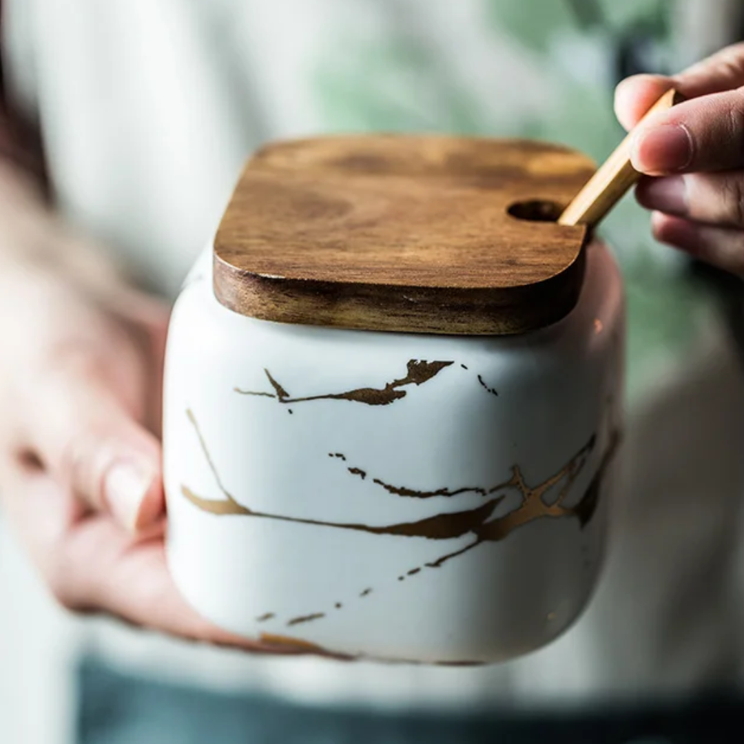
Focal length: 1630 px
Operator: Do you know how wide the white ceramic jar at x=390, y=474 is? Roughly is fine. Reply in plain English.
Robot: Roughly 99 millimeters.
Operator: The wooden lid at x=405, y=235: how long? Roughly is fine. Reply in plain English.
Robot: Around 83 millimeters long.
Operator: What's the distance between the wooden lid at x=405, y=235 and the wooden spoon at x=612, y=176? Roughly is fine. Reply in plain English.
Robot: About 48 millimeters apart.
